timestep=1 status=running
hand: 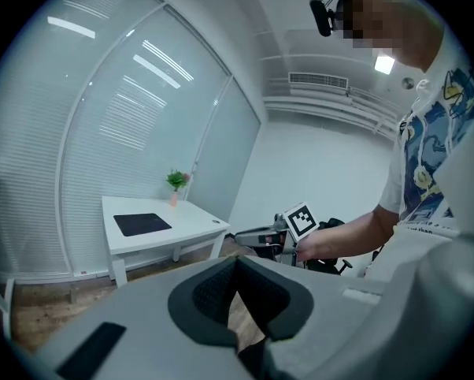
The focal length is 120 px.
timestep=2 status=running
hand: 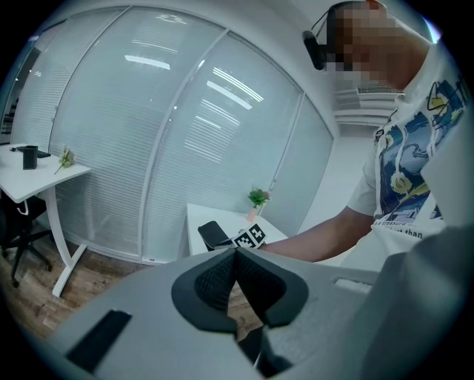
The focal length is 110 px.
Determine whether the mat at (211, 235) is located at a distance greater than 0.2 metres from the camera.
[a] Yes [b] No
[a]
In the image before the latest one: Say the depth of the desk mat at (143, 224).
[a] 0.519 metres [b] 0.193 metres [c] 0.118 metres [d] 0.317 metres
[a]
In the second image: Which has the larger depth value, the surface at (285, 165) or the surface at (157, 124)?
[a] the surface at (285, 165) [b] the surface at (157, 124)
[a]
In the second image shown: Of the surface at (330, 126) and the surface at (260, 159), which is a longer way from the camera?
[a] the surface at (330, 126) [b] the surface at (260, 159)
[a]
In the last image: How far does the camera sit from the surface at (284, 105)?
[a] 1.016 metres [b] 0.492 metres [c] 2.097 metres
[a]
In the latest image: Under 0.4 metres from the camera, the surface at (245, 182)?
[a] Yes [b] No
[b]
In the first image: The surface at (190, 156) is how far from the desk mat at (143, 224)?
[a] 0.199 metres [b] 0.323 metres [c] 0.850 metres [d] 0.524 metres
[c]
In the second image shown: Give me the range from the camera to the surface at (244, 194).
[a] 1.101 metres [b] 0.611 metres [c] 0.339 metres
[a]
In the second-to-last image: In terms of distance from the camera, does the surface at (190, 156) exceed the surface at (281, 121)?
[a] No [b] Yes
[a]
